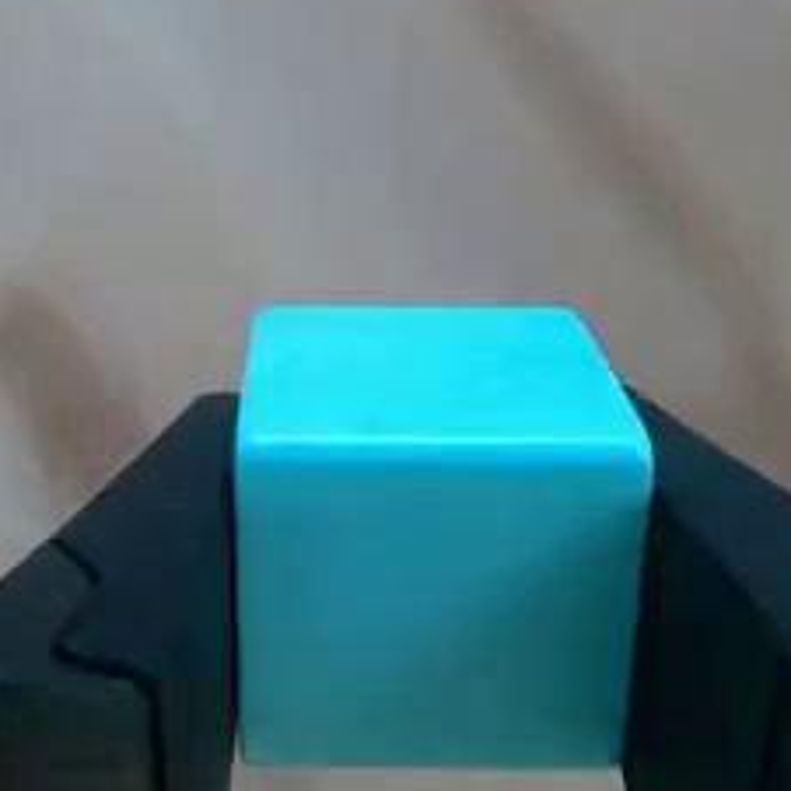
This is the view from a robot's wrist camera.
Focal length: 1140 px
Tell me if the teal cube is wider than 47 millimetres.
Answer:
No.
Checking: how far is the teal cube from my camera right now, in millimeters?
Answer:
About 80 millimetres.
